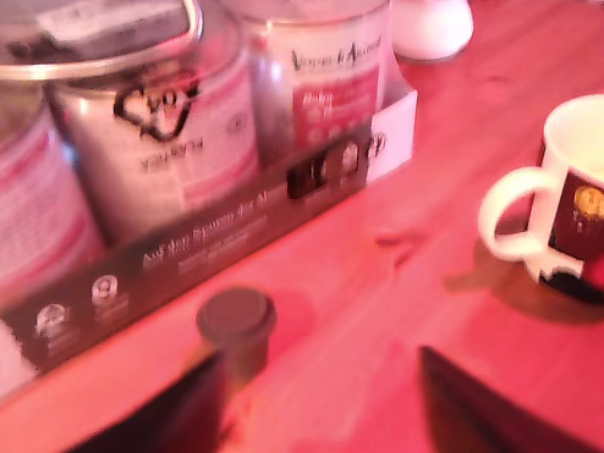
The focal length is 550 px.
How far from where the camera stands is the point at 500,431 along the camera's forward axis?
3.37 inches

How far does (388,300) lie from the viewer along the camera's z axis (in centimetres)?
29.7

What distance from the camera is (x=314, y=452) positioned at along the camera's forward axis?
0.24 metres

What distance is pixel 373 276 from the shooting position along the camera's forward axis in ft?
1.02

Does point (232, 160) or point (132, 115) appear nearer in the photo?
point (132, 115)

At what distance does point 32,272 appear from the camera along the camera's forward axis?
237 millimetres

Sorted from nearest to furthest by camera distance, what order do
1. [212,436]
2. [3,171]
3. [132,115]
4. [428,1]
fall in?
[212,436] → [3,171] → [132,115] → [428,1]

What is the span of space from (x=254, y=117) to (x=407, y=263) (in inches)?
4.74

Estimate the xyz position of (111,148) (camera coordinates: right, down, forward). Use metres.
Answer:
(-0.084, -0.035, 0.246)

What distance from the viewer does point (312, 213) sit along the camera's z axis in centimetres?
34.0

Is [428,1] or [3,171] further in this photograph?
[428,1]

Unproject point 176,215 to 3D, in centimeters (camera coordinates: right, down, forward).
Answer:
(-6.3, -0.6, 27.7)

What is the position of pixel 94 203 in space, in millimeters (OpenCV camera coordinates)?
(-104, -12, 277)

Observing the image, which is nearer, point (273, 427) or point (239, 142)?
point (273, 427)

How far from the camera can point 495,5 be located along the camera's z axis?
1.895 feet

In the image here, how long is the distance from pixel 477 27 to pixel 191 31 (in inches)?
15.01

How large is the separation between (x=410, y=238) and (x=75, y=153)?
0.19 m

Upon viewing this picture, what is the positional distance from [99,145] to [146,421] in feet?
0.59

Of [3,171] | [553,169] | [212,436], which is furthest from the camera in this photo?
[553,169]

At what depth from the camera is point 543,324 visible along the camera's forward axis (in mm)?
282

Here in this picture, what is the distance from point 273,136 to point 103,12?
4.26 inches

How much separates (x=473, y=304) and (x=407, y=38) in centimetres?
28.0

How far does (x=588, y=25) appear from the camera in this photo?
53.4 cm
